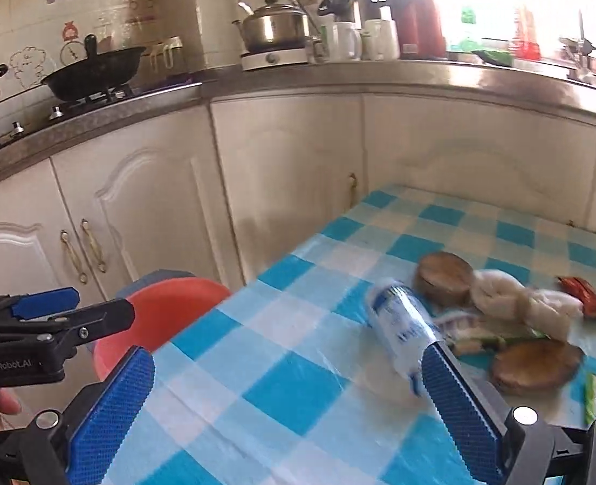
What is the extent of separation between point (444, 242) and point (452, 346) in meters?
0.18

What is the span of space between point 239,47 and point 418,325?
3.981 ft

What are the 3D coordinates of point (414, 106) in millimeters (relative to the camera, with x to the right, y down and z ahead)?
(188, -220, 482)

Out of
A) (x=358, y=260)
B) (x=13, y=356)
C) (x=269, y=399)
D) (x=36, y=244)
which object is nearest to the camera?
(x=13, y=356)

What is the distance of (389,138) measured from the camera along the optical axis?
53.7 cm

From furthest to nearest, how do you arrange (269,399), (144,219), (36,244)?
(144,219) → (36,244) → (269,399)

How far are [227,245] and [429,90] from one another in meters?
0.69

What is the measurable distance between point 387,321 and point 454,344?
0.06m

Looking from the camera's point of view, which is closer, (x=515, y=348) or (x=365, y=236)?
(x=515, y=348)

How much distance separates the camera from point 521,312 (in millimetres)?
206

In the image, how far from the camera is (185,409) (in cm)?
20.7

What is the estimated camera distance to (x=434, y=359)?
98 millimetres

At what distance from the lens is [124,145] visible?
0.63m

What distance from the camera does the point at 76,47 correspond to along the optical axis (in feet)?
2.69

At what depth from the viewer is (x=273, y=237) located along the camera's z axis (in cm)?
84.5

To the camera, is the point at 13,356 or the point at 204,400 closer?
the point at 13,356

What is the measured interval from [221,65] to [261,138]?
560 millimetres

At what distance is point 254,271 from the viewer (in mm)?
978

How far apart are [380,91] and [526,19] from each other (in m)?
0.68

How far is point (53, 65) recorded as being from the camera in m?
0.78

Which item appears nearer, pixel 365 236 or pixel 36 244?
pixel 365 236

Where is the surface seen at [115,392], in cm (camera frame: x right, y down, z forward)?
(-5.2, 4.2, 7.7)

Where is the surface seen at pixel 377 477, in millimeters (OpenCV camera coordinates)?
(47, 135, 154)
